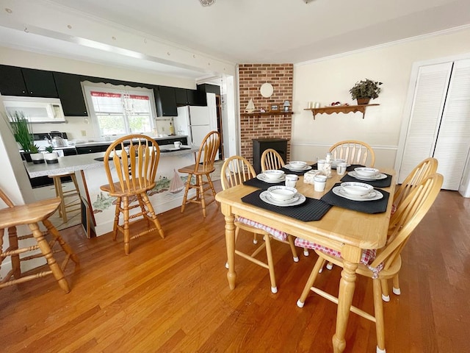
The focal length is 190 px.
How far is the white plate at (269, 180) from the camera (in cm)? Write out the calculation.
Endpoints: (256, 177), (284, 178)
Actual size ~ 21.7 cm
Apparent size = sqrt((284 - 256)**2 + (178 - 177)**2) = 28 px
Distance = focal length * actual size / apparent size = 190 * 21.7 / 28 = 147.2 cm
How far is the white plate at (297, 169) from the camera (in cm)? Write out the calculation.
Endpoints: (283, 167), (311, 168)
Actual size ~ 26.3 cm
Apparent size = sqrt((311 - 283)**2 + (168 - 167)**2) = 28 px
Distance = focal length * actual size / apparent size = 190 * 26.3 / 28 = 178.5 cm
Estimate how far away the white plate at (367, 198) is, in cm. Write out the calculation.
Endpoints: (332, 191), (383, 196)
Actual size ~ 29.7 cm
Apparent size = sqrt((383 - 332)**2 + (196 - 191)**2) = 51 px
Distance = focal length * actual size / apparent size = 190 * 29.7 / 51 = 110.6 cm
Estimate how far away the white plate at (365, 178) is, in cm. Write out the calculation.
Endpoints: (347, 174), (387, 177)
Actual size ~ 30.8 cm
Apparent size = sqrt((387 - 347)**2 + (177 - 174)**2) = 40 px
Distance = focal length * actual size / apparent size = 190 * 30.8 / 40 = 146.3 cm
